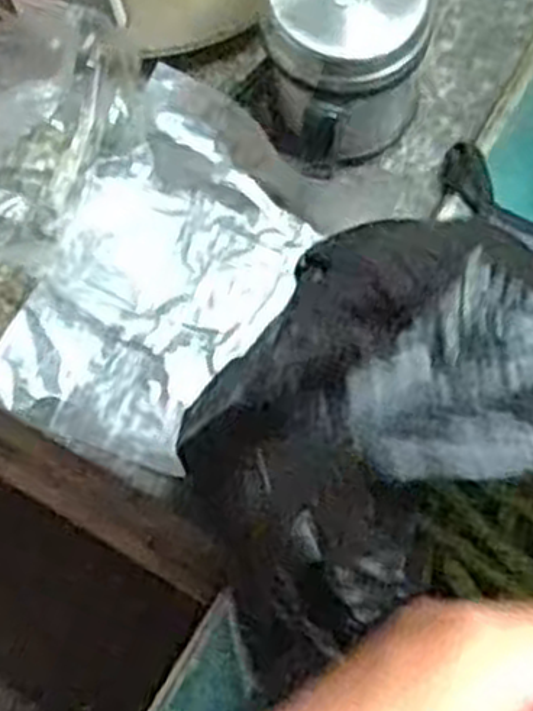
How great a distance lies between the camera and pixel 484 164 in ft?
2.005

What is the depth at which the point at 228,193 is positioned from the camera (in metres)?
0.642

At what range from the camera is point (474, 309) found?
0.853ft

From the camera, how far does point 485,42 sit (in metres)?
0.658

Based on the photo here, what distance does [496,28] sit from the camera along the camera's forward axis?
660 millimetres

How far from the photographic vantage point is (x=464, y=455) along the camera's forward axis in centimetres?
25.0

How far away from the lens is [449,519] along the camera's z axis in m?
0.537

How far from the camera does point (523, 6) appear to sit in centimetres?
66.3
